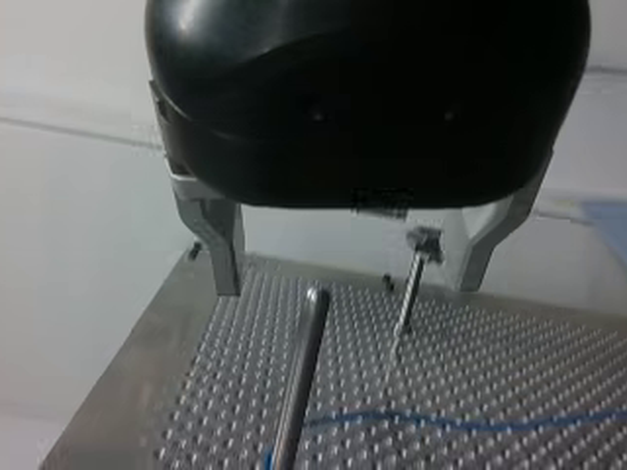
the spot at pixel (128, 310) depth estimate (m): 1.268
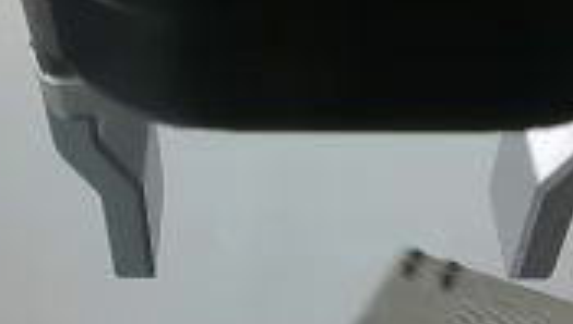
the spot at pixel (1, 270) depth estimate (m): 1.535
